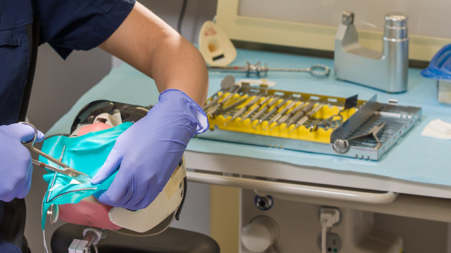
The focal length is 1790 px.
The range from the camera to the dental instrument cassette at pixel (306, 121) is 223.9 cm.
